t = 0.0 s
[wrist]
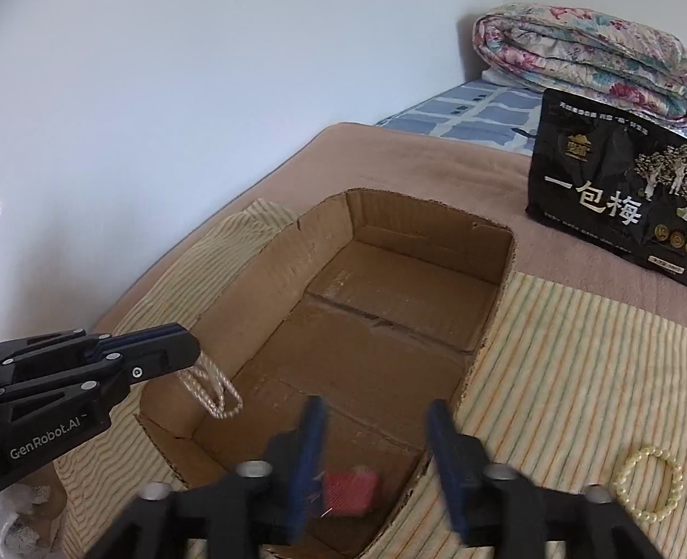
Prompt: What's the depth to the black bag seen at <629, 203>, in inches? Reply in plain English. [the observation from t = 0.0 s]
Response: The camera is 9.7 inches from the black bag seen at <629, 203>.

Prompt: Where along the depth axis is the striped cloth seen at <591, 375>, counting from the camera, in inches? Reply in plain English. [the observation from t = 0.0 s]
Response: The depth is 7.7 inches.

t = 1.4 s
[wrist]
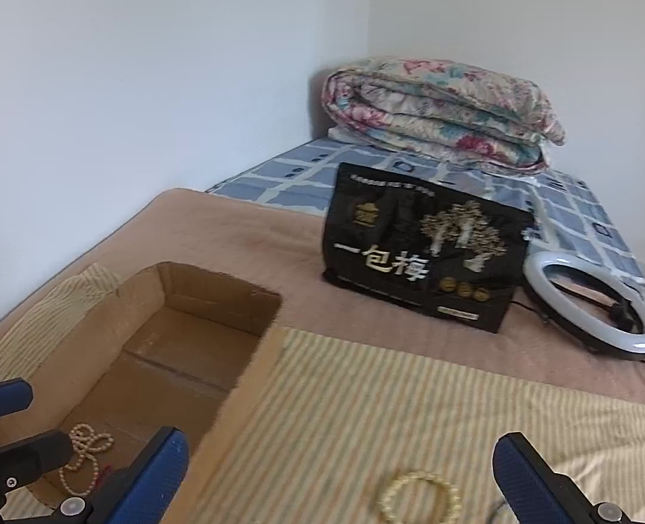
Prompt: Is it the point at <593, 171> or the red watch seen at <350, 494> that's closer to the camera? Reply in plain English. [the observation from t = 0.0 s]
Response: The red watch seen at <350, 494> is nearer.

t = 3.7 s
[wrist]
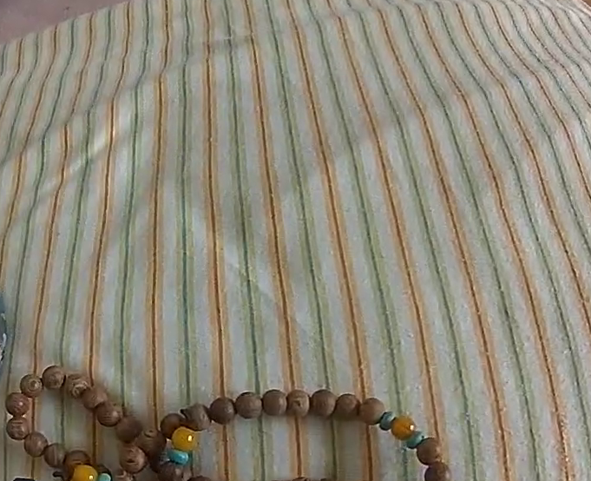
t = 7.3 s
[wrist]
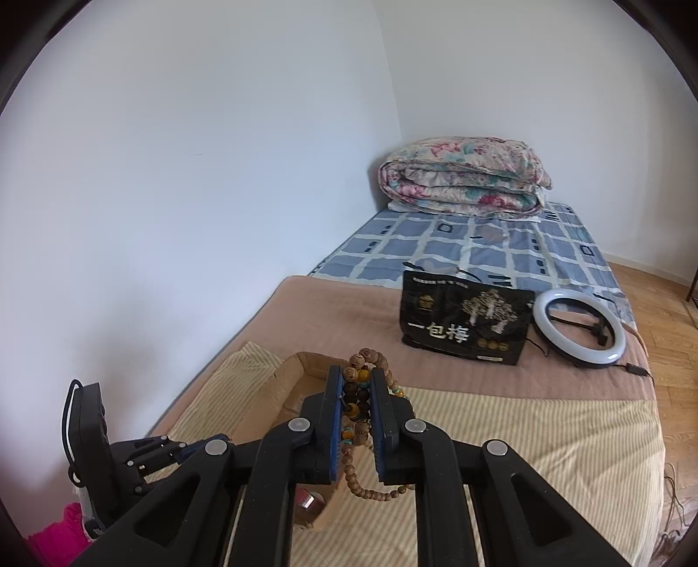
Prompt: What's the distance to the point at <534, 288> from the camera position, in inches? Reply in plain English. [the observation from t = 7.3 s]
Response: About 23.2 inches.

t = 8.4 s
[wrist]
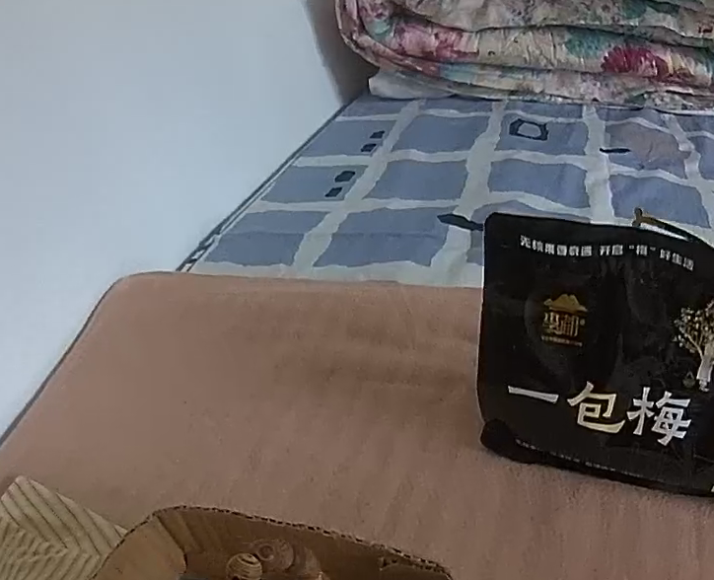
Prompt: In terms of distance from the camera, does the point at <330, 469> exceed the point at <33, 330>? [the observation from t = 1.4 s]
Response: nope

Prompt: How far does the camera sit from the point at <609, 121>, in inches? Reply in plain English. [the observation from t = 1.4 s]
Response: It's 43.4 inches away.

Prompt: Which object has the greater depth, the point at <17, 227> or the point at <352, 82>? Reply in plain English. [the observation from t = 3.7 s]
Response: It's the point at <352, 82>.

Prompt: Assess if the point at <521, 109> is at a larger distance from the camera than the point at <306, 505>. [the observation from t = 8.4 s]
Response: yep

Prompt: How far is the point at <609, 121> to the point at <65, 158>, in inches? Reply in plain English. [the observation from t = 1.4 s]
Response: Just about 68.6 inches.

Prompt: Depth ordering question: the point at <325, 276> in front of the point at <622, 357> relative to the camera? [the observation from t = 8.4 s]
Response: nope

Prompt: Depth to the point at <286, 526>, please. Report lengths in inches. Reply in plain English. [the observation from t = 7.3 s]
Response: About 1.7 inches.

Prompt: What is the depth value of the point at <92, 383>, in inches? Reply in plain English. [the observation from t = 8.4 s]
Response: I'd estimate 19.0 inches.

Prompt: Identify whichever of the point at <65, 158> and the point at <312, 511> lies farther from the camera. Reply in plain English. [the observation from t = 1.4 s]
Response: The more distant is the point at <65, 158>.

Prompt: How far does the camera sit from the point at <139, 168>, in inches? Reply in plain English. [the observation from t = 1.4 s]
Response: Close to 23.8 inches.

